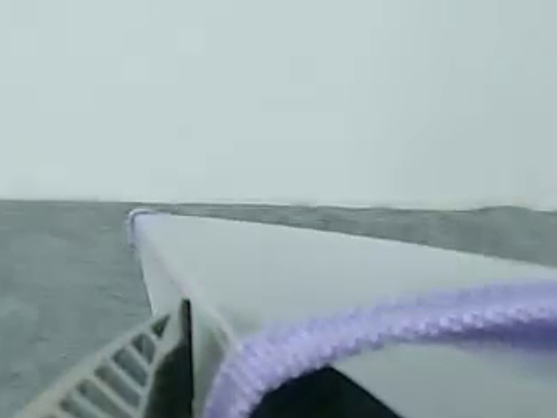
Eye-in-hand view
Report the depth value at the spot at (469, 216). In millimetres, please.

585 mm, roughly.

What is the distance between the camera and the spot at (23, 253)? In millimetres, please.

Roughly 468 mm from the viewpoint.

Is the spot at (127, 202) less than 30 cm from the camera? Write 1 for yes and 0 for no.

0

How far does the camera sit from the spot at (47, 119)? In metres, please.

It's roughly 0.494 m from the lens.

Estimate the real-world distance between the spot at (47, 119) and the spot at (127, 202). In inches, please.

About 3.1 in, straight-line.

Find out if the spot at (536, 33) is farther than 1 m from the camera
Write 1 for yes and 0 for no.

0

